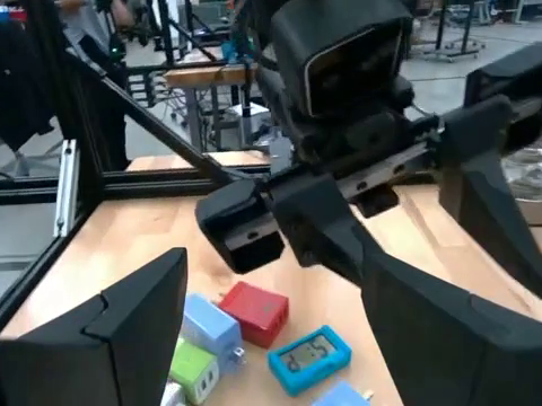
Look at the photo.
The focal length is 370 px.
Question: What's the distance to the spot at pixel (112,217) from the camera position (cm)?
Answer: About 54.5 centimetres

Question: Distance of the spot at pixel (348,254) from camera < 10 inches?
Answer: Yes

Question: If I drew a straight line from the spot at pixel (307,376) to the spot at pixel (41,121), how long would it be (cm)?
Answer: About 262.5 centimetres

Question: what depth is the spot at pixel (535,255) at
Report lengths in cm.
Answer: About 15.4 centimetres

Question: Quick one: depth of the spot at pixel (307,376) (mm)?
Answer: About 291 millimetres

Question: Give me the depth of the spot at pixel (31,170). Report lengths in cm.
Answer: About 263.4 centimetres

